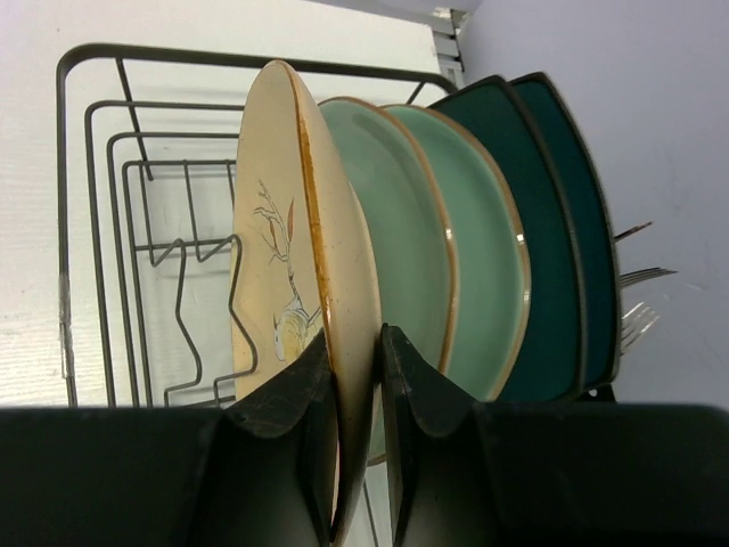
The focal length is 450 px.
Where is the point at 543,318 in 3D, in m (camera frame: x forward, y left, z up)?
(0.212, -0.087, -0.022)

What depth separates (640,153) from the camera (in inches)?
13.92

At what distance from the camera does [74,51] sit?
0.219m

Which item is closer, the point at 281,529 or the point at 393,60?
the point at 281,529

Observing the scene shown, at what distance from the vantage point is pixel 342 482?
0.354ft

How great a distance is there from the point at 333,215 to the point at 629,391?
1.192ft

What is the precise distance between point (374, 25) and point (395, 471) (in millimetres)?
465

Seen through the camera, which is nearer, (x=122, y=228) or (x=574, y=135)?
(x=574, y=135)

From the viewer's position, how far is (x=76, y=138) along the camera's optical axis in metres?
0.314

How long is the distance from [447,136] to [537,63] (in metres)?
0.292

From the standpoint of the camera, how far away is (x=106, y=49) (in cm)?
22.9

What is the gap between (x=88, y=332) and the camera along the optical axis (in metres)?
0.290

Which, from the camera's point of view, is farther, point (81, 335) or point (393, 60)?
point (393, 60)

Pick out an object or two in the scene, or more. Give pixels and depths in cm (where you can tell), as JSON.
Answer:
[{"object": "rack", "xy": [103, 227]}, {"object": "cream floral plate", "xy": [273, 252], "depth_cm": 21.5}]

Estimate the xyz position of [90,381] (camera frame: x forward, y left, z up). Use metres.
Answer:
(0.284, 0.172, -0.070)

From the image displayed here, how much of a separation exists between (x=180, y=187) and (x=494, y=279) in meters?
0.245

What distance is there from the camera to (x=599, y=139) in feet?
1.261

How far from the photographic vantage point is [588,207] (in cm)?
21.9
